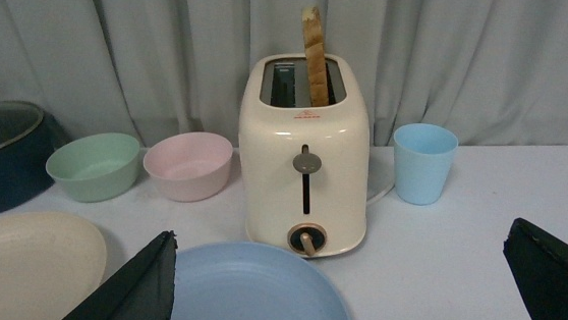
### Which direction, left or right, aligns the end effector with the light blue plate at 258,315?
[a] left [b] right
a

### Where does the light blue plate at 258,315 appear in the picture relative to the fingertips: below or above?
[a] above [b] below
b

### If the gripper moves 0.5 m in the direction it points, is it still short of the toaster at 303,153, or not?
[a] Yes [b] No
b

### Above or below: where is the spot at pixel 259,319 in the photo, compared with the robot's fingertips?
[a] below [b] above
a

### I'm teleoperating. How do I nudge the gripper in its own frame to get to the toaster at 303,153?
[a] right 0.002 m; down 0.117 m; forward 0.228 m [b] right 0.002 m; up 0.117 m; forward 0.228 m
a

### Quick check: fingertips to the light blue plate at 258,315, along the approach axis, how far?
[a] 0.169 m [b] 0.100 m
a

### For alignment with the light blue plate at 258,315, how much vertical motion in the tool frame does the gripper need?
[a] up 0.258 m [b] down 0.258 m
b

